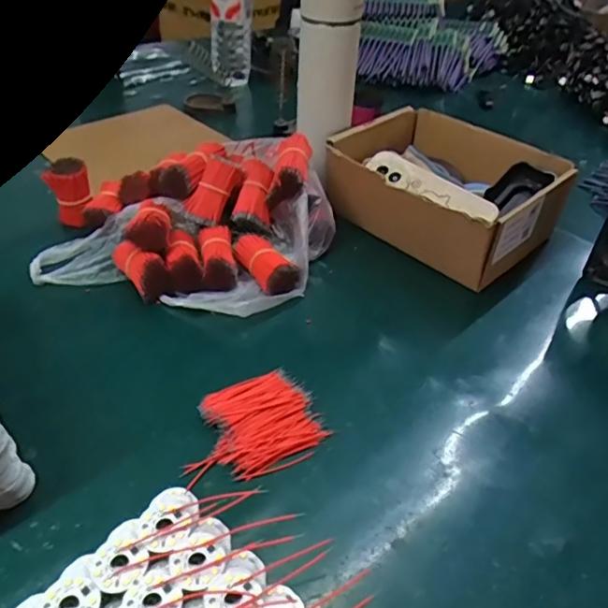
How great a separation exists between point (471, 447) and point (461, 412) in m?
0.031

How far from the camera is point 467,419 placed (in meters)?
0.414

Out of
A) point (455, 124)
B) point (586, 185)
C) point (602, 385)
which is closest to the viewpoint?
point (602, 385)

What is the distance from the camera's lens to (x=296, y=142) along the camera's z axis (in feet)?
1.876

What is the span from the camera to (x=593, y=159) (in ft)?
2.868

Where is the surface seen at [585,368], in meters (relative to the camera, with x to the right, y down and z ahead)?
(0.259, 0.059, 0.497)

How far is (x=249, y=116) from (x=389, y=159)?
0.435 meters

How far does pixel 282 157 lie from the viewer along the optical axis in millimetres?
555

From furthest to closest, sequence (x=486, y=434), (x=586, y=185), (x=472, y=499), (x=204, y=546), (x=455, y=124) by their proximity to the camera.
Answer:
(x=586, y=185), (x=455, y=124), (x=486, y=434), (x=472, y=499), (x=204, y=546)

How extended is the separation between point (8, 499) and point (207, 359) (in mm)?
176

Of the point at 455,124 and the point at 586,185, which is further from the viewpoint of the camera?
the point at 586,185

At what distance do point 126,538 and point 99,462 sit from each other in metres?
0.077

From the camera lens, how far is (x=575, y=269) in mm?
558

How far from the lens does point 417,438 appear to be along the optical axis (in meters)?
0.403

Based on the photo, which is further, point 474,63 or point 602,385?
point 474,63

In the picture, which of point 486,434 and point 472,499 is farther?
point 486,434

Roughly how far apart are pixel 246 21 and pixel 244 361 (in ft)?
2.126

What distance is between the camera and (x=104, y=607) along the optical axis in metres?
0.288

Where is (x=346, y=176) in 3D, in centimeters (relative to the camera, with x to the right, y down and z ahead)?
(4.6, -13.8, 58.2)

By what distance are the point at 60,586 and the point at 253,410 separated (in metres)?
0.160

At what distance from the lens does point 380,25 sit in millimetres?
1002

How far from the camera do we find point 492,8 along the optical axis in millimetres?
1142

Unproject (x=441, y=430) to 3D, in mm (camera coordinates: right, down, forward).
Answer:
(103, 96, 407)
